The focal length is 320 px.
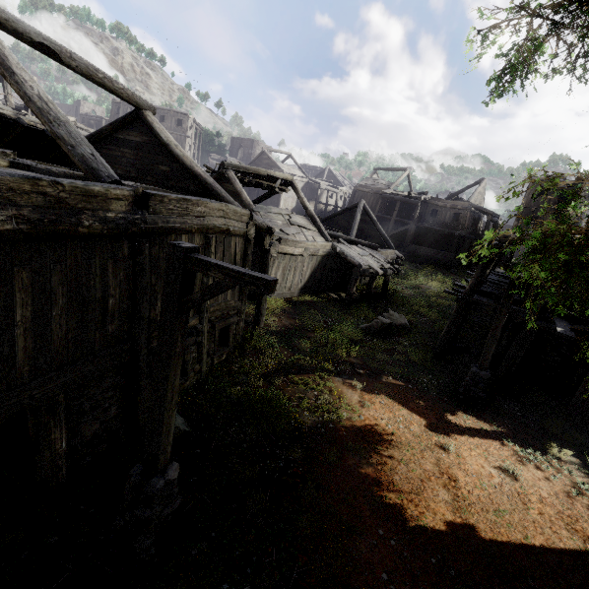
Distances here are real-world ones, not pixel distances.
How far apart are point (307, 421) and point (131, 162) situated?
407 inches

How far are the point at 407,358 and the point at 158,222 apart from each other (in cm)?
1126

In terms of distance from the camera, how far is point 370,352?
13.2m

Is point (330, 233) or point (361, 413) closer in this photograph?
point (361, 413)

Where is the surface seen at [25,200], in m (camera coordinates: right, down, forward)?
(-3.45, -1.21, 4.08)

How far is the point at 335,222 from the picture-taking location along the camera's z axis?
29495 millimetres

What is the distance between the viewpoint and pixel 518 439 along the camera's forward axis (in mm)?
9435

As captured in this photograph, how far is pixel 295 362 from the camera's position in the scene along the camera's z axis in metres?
11.3

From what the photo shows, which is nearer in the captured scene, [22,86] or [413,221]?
[22,86]

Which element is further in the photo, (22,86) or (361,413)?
(361,413)

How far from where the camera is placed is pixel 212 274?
3974 mm

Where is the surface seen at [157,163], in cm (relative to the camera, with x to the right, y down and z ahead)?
(-467, -445, 1071)

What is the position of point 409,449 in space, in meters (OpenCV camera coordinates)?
(3.03, 4.07, 8.35)

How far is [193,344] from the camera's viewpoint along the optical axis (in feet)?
28.7

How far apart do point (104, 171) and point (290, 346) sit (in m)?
8.45

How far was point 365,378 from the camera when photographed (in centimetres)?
1128

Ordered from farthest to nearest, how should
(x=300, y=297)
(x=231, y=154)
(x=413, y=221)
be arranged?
(x=231, y=154) > (x=413, y=221) > (x=300, y=297)

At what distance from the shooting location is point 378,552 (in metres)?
5.76

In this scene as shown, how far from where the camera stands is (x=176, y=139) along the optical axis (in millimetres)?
43893

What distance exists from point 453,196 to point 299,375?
34.7m

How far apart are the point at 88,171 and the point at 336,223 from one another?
83.2ft

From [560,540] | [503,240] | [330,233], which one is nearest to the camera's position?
[560,540]

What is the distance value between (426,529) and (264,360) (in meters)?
6.31
